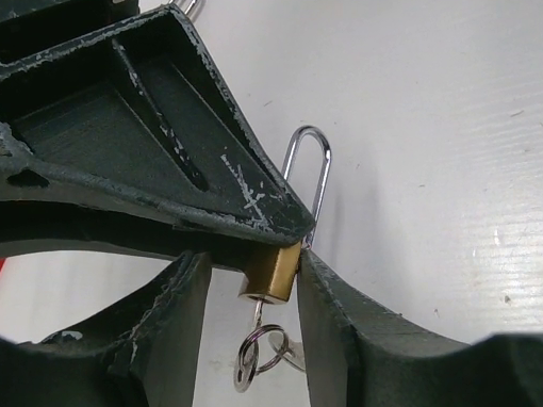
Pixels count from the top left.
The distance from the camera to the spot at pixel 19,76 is 10 cm.
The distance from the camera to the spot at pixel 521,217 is 18 cm.
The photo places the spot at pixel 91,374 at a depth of 5 cm.
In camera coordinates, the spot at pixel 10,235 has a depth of 13 cm.
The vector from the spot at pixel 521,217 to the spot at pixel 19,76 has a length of 19 cm.
